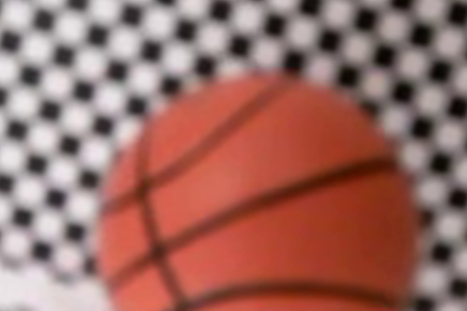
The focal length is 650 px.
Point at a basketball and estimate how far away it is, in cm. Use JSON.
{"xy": [263, 235], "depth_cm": 9.3}
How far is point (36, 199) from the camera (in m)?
0.154
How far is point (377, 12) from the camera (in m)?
0.147
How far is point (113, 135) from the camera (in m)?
0.152
